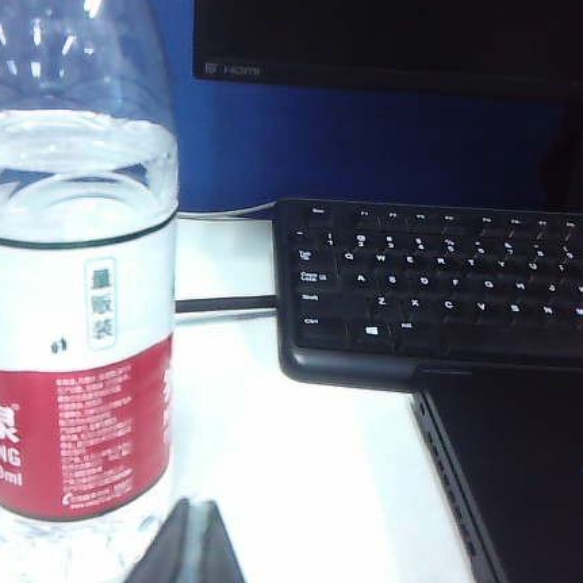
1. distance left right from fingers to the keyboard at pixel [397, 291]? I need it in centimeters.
right 8.8
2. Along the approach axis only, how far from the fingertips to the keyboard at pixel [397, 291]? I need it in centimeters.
23.5
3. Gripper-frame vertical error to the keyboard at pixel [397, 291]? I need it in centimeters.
down 10.7
